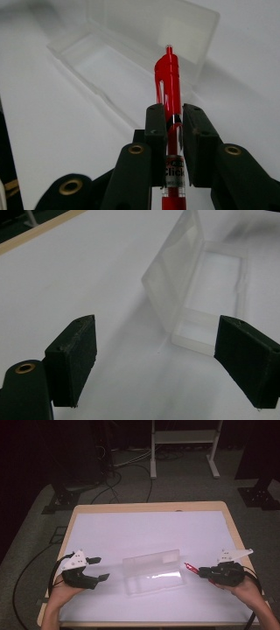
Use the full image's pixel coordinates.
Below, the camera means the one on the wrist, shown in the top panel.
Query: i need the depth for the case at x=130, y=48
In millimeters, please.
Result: 260 millimeters
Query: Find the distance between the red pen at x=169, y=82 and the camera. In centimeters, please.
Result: 10 centimeters
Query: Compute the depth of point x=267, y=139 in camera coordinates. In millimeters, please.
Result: 166 millimeters
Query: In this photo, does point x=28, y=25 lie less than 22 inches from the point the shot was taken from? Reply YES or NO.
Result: YES
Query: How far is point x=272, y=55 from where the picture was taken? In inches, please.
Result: 9 inches
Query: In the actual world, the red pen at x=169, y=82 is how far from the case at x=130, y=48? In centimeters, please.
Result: 18 centimeters
